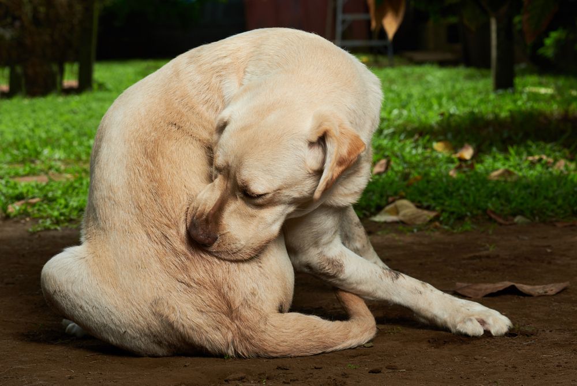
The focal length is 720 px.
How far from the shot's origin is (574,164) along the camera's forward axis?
20.9ft

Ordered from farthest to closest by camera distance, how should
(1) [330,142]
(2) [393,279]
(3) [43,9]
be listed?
1. (3) [43,9]
2. (2) [393,279]
3. (1) [330,142]

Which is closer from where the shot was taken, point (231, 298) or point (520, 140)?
point (231, 298)

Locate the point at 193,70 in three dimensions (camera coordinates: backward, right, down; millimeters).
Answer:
(-3148, -418, -537)

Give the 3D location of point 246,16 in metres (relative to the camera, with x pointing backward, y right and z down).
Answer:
(-19.56, -1.15, -4.80)

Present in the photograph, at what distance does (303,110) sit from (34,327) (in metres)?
1.70

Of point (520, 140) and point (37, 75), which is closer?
point (520, 140)

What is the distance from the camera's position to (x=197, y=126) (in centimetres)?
307

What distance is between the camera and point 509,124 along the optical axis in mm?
7582

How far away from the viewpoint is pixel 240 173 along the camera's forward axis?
2.78 m

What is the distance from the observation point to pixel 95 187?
3039 millimetres

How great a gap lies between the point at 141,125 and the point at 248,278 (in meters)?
0.79

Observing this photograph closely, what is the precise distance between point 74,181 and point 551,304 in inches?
164

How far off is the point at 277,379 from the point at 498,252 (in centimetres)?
232

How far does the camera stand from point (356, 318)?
3.12m

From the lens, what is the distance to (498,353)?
115 inches

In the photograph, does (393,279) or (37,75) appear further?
(37,75)

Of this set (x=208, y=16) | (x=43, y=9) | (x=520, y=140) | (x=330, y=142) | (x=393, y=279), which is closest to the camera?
(x=330, y=142)

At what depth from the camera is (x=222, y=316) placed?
290cm

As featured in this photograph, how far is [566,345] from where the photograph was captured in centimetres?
296

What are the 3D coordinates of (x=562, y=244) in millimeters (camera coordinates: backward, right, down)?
(-4531, 1726, 325)

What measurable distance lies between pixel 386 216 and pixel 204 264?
2.70 meters

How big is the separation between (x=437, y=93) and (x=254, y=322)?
747cm
